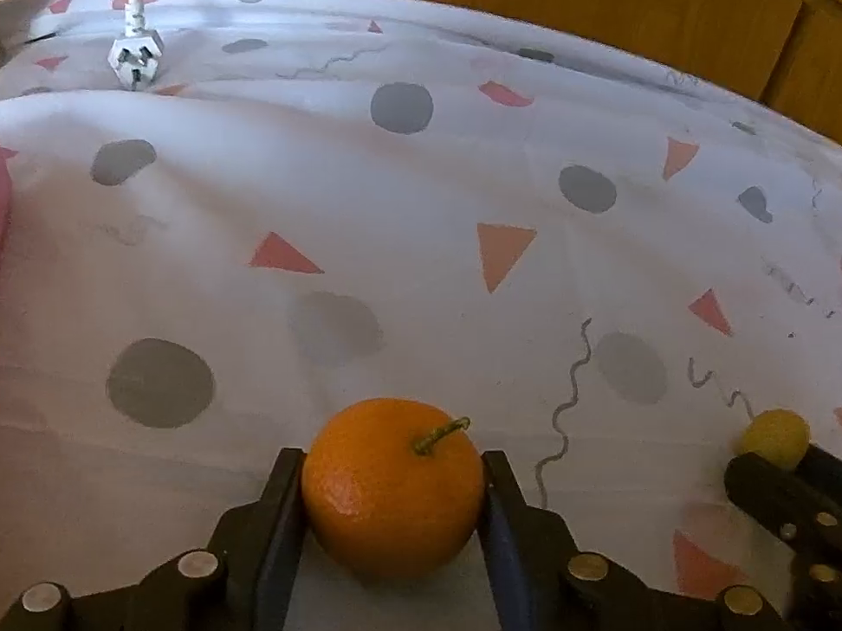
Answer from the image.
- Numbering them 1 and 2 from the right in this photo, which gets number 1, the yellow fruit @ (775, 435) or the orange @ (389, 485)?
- The yellow fruit.
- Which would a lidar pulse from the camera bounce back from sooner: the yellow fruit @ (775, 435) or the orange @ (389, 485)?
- The orange.
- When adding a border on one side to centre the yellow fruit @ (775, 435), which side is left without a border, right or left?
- Left.
